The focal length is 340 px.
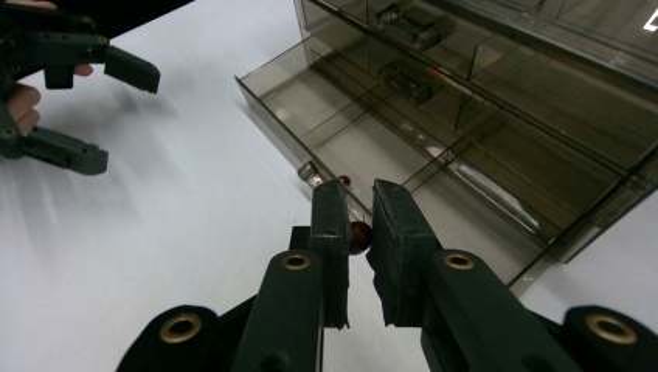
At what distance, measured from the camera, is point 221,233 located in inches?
8.49

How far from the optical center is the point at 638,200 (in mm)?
121

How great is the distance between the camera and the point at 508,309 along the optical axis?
0.054 metres

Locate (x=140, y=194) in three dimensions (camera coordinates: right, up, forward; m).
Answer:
(-0.137, -0.006, 0.244)

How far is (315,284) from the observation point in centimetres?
6.1

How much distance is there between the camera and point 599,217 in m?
0.138

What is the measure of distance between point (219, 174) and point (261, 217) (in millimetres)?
53

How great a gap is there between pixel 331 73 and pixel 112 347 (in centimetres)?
23.4

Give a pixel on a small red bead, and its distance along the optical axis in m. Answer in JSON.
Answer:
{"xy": [357, 233], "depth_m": 0.092}

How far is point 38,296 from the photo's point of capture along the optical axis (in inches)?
8.23

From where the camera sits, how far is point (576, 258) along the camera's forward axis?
175 mm

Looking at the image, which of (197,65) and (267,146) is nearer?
(267,146)

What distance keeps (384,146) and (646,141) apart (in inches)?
5.53

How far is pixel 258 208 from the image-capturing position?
0.222 meters

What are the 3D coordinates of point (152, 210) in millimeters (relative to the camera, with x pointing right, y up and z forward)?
(-123, -17, 235)

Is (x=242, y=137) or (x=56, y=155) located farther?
(x=242, y=137)

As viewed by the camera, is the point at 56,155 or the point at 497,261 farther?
the point at 56,155

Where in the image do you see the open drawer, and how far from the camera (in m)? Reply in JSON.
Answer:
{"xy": [365, 155], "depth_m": 0.231}

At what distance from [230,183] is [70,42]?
0.504 ft
